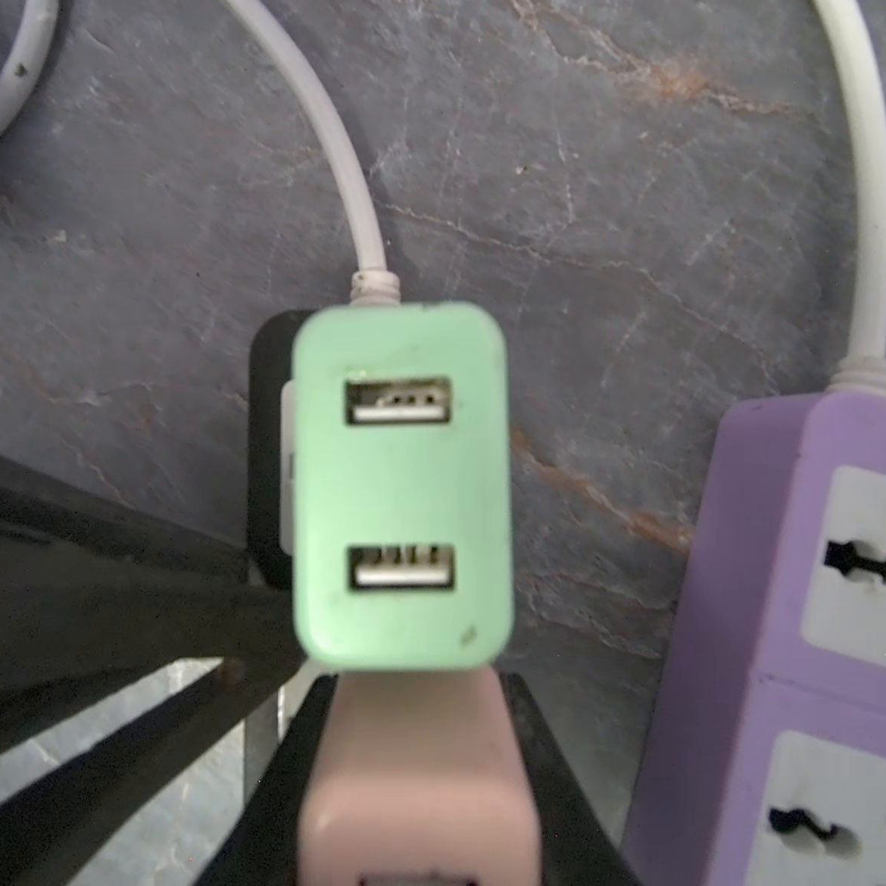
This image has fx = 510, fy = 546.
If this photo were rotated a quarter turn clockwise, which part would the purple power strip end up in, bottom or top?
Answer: bottom
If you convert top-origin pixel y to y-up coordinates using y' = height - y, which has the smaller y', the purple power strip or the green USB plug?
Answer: the purple power strip
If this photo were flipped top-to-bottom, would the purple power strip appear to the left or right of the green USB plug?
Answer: right
